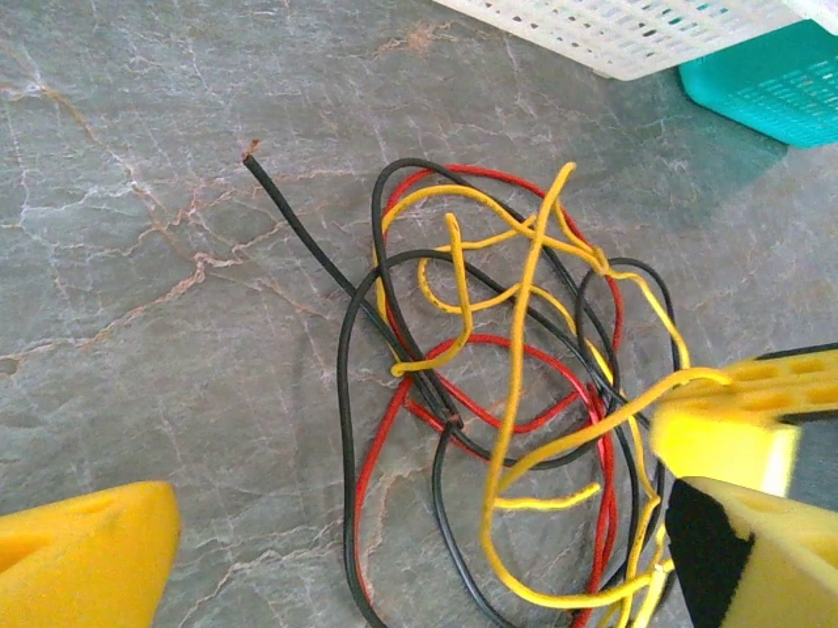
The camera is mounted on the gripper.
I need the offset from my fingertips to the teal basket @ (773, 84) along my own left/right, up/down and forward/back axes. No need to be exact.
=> right 23 centimeters; up 6 centimeters; forward 30 centimeters
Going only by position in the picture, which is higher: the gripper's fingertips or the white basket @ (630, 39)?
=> the white basket @ (630, 39)
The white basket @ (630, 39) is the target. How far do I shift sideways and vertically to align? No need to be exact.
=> right 11 centimeters; up 9 centimeters
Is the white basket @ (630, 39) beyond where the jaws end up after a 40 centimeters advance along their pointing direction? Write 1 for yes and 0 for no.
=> 0
